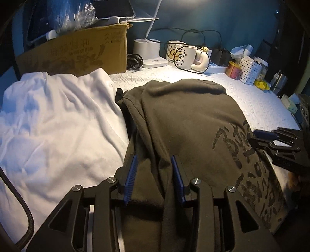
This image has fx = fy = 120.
Depth-wise, the box near <81, 52> or the mug near <181, 55>: which comes first?

The box

Depth reading at the white garment near <58, 120>?

About 4.6 inches

Can you tell how far pixel <187, 144> is from the camera?

About 5.0 inches

